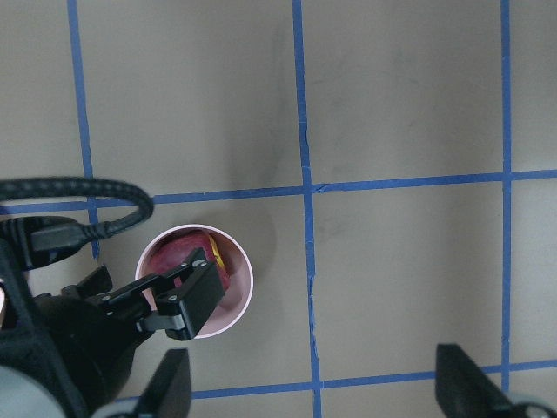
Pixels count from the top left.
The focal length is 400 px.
Distance of the surface at 277,56 relative to the surface at 155,245, in millimetres? No need to be exact. Digits only.
Answer:
243
Distance of the surface at 299,250 relative to the surface at 206,304, in millimetres? No need to be exact. Digits only.
Answer:
208
Distance of the surface at 486,228 relative to the surface at 64,54, in millimetres? No need to be exact. Digits only.
Answer:
515
Guess how far the surface at 206,304 is from the lens. Report lengths in millimetres. No need to be exact. Digits only.
Answer:
277
What distance is the surface at 155,245 from the camera at, in millimetres? No need to be exact. Digits only.
Answer:
412
depth of the surface at 64,54
Report lengths in millimetres. No need to be exact. Digits only.
Answer:
435
Depth to the surface at 299,250, please. Report lengths in millimetres. No need to be exact. Digits only.
Answer:
471
